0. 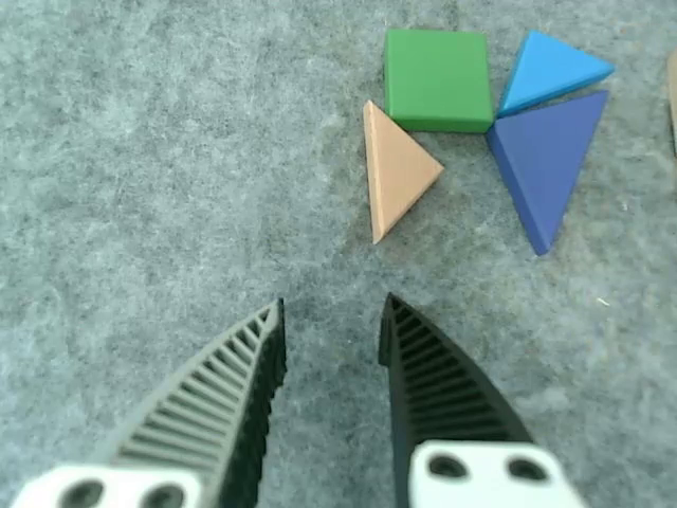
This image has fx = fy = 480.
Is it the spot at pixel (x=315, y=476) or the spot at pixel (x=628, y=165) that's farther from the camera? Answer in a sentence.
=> The more distant is the spot at pixel (x=628, y=165).
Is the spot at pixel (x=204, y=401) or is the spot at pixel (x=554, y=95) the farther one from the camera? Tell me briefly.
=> The spot at pixel (x=554, y=95).
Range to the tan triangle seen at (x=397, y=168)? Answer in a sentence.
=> That's 6.0 inches.
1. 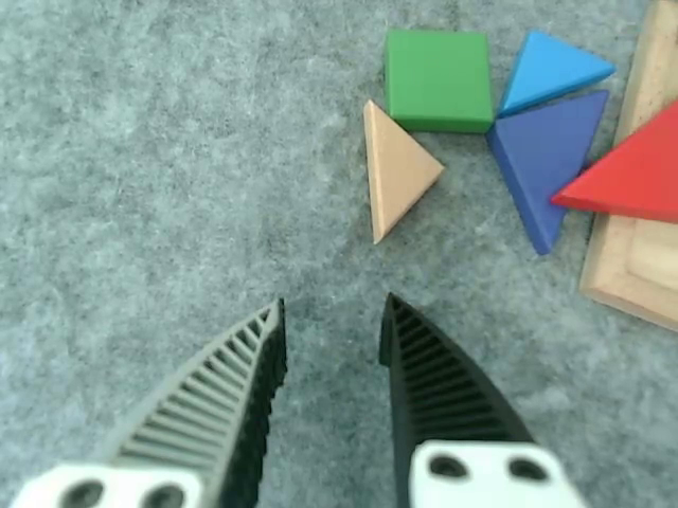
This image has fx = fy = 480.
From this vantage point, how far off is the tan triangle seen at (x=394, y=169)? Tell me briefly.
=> 6.0 inches from the camera.
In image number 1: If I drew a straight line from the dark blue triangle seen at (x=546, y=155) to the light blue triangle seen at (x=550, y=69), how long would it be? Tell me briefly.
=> Somewhere around 1.3 inches.
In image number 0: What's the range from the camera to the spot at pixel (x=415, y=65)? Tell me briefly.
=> Roughly 6.4 inches.
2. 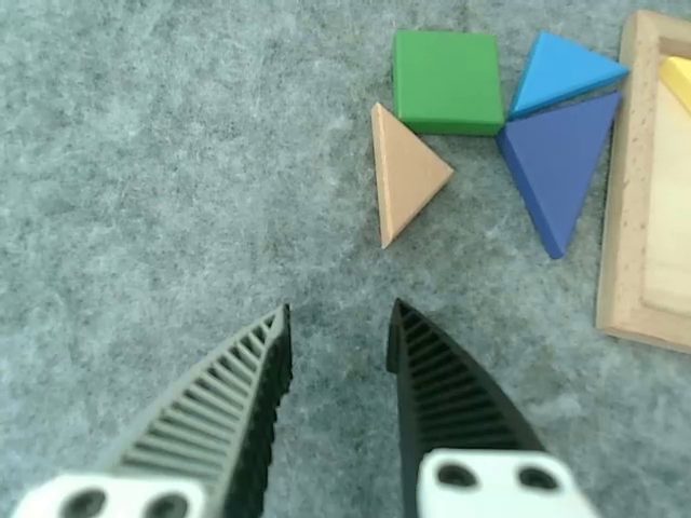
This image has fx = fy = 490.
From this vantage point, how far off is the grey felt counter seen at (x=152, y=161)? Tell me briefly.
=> Maybe 6.1 inches.
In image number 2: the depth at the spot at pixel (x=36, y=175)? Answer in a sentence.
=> I'd estimate 5.9 inches.
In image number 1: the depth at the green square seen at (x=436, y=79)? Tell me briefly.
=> About 6.4 inches from the camera.
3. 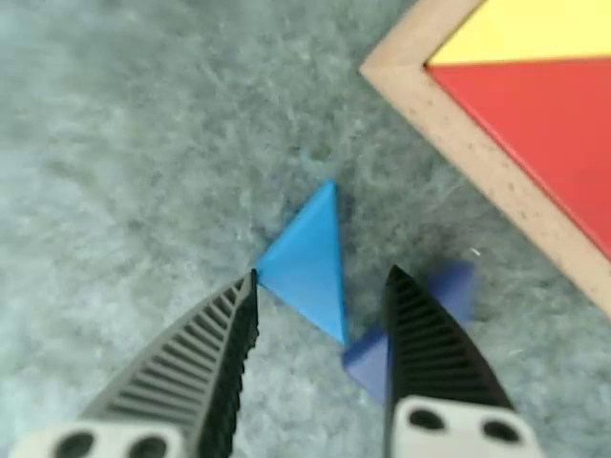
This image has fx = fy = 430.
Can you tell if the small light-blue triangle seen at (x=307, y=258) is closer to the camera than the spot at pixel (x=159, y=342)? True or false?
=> False
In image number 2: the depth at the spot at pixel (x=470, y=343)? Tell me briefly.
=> Close to 6.0 inches.
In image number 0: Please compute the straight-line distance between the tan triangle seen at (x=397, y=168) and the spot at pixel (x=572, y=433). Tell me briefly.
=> Roughly 3.9 inches in a straight line.
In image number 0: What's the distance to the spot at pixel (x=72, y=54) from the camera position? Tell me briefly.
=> Roughly 6.3 inches.
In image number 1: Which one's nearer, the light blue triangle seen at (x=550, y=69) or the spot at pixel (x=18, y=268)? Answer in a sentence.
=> That would be the spot at pixel (x=18, y=268).
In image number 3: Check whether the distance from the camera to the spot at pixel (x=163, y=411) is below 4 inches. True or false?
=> True
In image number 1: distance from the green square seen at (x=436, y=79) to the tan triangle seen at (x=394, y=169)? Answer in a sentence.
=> That's roughly 1.4 inches.
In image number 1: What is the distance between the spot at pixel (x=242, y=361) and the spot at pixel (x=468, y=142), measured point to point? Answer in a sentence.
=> That's roughly 4.4 inches.
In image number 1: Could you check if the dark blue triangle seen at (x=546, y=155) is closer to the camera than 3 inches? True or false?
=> False
